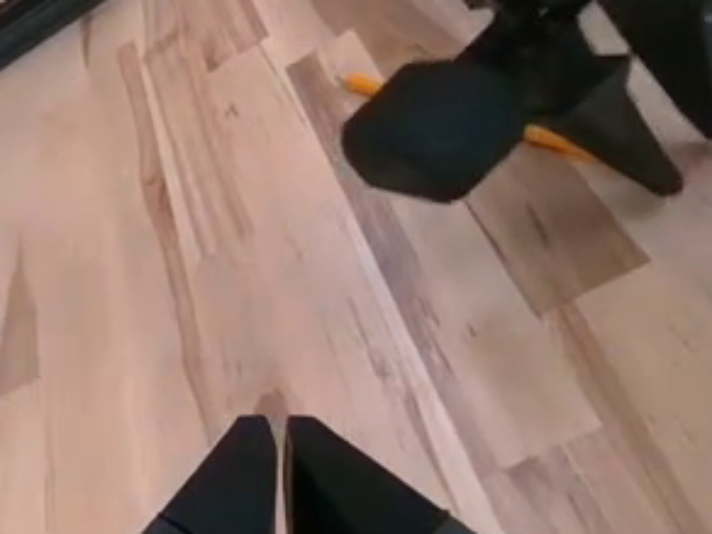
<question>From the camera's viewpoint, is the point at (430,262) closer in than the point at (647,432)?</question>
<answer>no</answer>
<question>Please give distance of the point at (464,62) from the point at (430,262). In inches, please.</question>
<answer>about 3.7 inches</answer>
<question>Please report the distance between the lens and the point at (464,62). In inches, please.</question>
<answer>about 10.7 inches</answer>
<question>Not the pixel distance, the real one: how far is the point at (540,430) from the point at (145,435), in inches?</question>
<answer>about 6.6 inches</answer>
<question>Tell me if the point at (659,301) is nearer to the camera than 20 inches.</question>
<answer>yes</answer>
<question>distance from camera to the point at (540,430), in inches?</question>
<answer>about 11.1 inches</answer>
